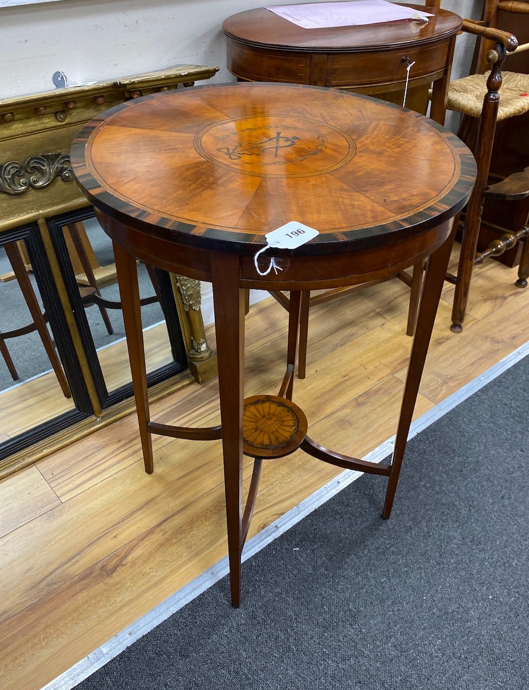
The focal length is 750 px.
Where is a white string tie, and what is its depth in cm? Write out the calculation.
Position in the image: (407, 79)
Opposite edges: (402, 107), (407, 58)
Apparent size = √((407 - 402)² + (107 - 58)²) = 49 px
True size ≈ 10.7 cm
Distance from the camera = focal length · true size / apparent size = 750 · 10.7 / 49 = 163.8 cm
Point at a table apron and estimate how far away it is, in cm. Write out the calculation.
Position in the image: (289, 264)
Opposite edges: (104, 230), (425, 258)
Apparent size = √((425 - 104)² + (258 - 230)²) = 322 px
True size ≈ 46.6 cm
Distance from the camera = focal length · true size / apparent size = 750 · 46.6 / 322 = 108.5 cm
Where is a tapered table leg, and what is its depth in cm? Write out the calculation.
Position in the image: (230, 400)
Opposite edges: (225, 254), (236, 604)
Apparent size = √((236 - 225)² + (604 - 254)²) = 350 px
True size ≈ 55.3 cm
Distance from the camera = focal length · true size / apparent size = 750 · 55.3 / 350 = 118.5 cm
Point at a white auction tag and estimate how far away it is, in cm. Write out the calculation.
Position in the image: (285, 241)
Opposite edges: (255, 265), (307, 225)
Apparent size = √((307 - 255)² + (265 - 225)²) = 66 px
True size ≈ 9.0 cm
Distance from the camera = focal length · true size / apparent size = 750 · 9.0 / 66 = 102.3 cm
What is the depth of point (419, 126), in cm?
133.5
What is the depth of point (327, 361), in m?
2.111
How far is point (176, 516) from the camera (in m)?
1.654
